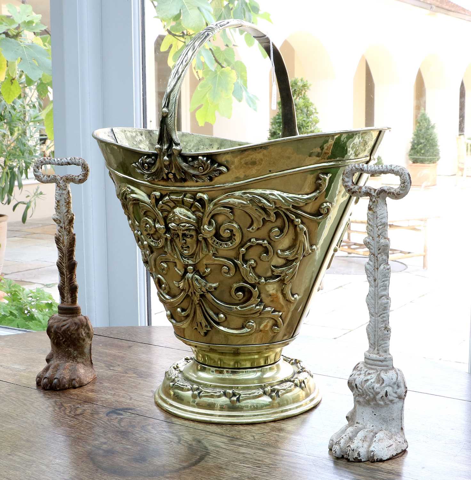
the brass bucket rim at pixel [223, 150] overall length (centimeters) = 39
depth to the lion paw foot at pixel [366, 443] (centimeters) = 124
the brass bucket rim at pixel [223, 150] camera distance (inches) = 49
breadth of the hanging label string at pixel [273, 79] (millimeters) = 7
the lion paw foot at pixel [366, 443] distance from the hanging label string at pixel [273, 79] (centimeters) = 60
